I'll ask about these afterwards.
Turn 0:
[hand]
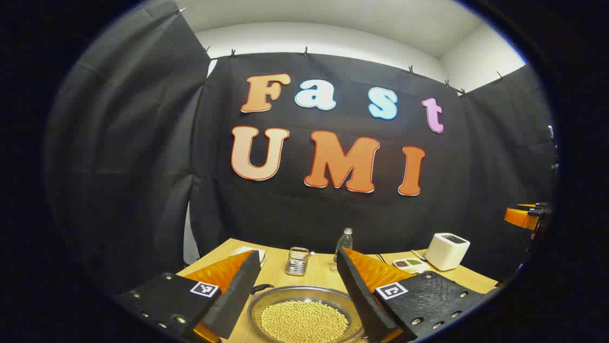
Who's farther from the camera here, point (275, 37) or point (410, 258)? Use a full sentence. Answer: In this photo, of point (275, 37) and point (410, 258), the more distant one is point (275, 37).
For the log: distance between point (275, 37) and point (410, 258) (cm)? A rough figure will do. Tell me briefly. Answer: Measured point to point, point (275, 37) and point (410, 258) are 169cm apart.
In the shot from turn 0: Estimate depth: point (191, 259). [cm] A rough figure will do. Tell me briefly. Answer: The camera sees point (191, 259) at a depth of 74cm.
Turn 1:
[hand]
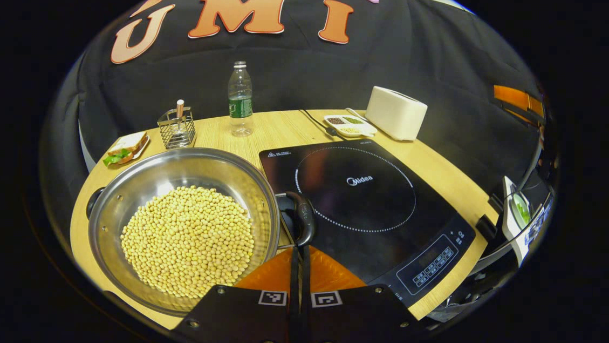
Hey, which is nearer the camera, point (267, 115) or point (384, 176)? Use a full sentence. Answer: Measured from the camera, the closer of point (267, 115) and point (384, 176) is point (384, 176).
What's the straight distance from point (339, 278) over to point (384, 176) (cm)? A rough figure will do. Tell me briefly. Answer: A string stretched from point (339, 278) to point (384, 176) would measure 23cm.
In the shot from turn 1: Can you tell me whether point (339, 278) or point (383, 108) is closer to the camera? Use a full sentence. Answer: Between point (339, 278) and point (383, 108), the one closer to the camera is point (339, 278).
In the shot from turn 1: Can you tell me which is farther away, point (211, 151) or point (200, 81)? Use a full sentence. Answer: Comparing how far point (211, 151) and point (200, 81) are from the camera, the farther is point (200, 81).
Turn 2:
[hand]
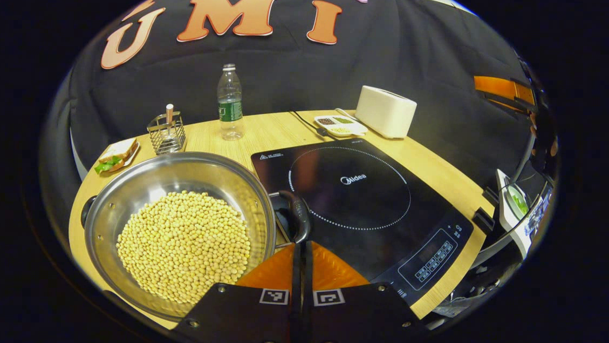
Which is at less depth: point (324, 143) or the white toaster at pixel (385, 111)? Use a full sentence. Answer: Looking at point (324, 143) and the white toaster at pixel (385, 111), what sits nearer the lens is point (324, 143).
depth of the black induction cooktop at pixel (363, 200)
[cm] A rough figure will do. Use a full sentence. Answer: The black induction cooktop at pixel (363, 200) sits 22cm from the camera.
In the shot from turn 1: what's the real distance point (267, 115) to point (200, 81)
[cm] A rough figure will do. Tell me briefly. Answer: The distance separating point (267, 115) and point (200, 81) is roughly 32cm.
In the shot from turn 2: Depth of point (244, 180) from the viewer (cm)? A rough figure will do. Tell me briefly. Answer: Looking through the camera, point (244, 180) is about 21cm away.
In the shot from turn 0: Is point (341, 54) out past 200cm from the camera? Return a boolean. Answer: false
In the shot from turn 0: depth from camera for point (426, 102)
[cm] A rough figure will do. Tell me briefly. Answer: The depth of point (426, 102) is 77cm.
